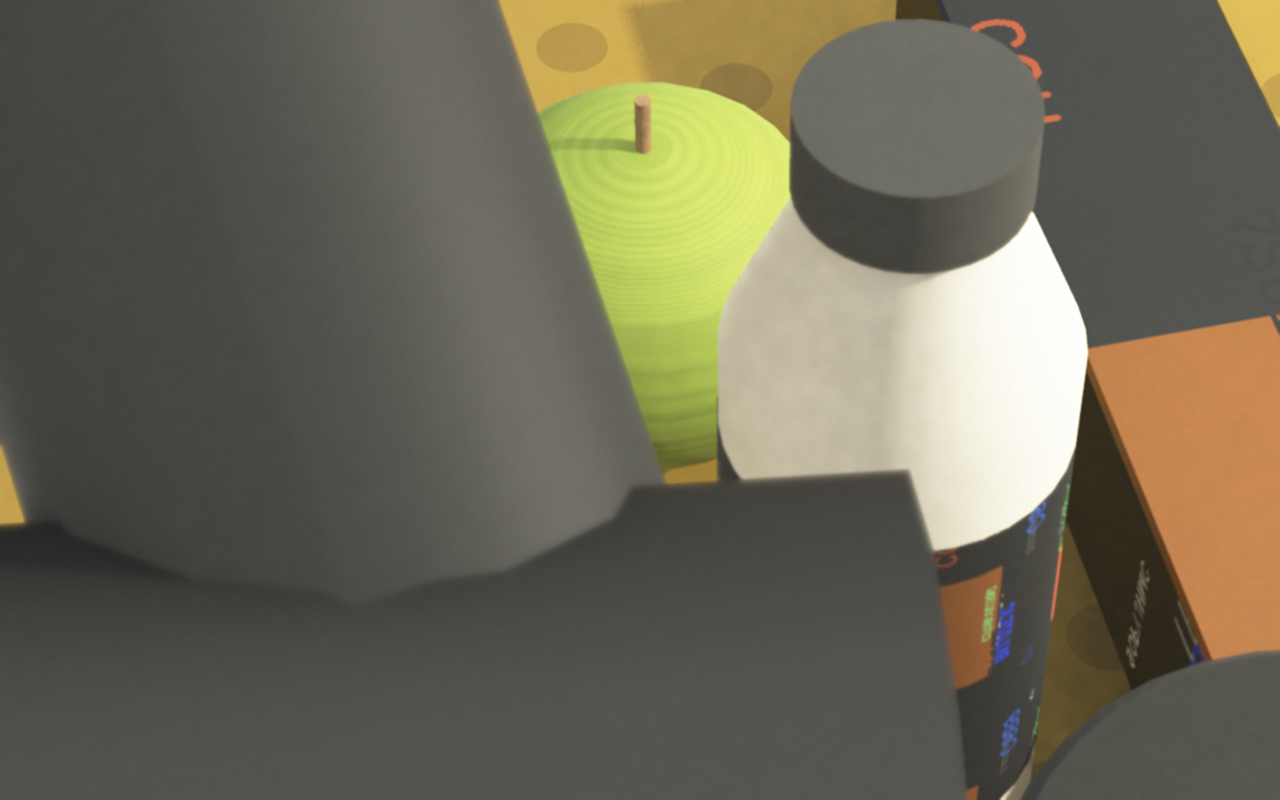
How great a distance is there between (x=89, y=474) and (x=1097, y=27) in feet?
1.044

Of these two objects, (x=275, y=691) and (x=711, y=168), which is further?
(x=711, y=168)

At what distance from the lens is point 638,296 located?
1.600 ft

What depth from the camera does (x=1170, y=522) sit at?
472 millimetres

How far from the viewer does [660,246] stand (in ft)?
1.601

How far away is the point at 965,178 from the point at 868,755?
0.156m

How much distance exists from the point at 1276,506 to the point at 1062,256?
0.056 m

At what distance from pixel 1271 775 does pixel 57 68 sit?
17.5cm

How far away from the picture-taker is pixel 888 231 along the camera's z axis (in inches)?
15.04

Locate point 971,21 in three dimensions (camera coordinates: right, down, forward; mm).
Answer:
(55, -62, 540)

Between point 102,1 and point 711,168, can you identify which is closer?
point 102,1

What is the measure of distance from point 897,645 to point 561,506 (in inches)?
1.13

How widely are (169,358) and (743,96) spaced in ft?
1.134

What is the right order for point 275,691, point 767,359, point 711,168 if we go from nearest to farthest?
point 275,691 → point 767,359 → point 711,168

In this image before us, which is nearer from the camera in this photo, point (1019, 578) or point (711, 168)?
point (1019, 578)

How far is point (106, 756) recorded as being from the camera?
23.3 cm

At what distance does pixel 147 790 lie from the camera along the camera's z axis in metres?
0.232

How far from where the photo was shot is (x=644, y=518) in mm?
251

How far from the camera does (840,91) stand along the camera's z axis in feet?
1.274

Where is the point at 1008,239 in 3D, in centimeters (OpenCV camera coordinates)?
(4.4, -1.9, 38.9)

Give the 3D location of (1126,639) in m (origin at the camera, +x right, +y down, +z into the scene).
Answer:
(0.074, 0.036, 0.496)

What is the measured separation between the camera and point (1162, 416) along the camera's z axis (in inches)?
19.09

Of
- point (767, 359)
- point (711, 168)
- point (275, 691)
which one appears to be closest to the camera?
point (275, 691)
